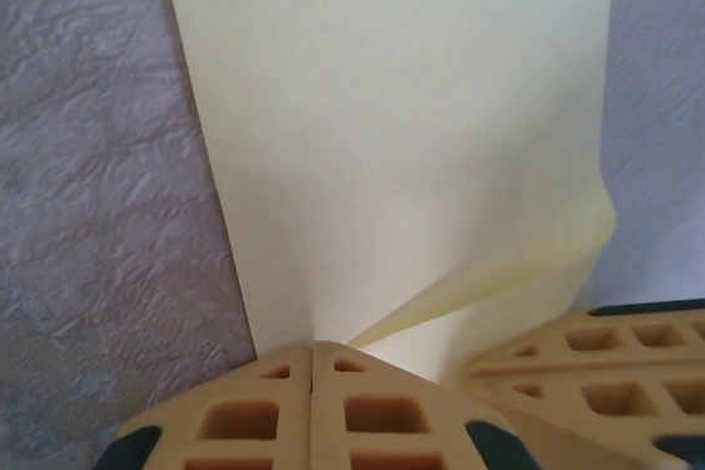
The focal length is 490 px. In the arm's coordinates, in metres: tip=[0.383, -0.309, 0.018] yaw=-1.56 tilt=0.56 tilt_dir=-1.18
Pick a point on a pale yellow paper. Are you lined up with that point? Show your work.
Pale yellow paper: at (394, 44)
Where the gripper would land: (307, 363)
Gap right in the image ≈ 0.016 m
Gap up in the image ≈ 0.059 m
Image right, in the arm's axes = (cos(yaw), sin(yaw)) = (cos(-1.56), sin(-1.56)) = (0.011, -1.000)
Image up, in the arm's axes = (-sin(yaw), cos(yaw)) = (1.000, 0.011)
Move = gap right × image right + gap up × image up = 0.016 × (0.011, -1.000) + 0.059 × (1.000, 0.011) = (0.059, -0.015) m
New position = tip + move = (0.383, -0.309) + (0.059, -0.015) = (0.442, -0.324) m
Length of the move = √(0.059² + (-0.015)²) = 0.061 m
Lined up (within 0.02 m)? 0.061 ≥ 0.02, so no
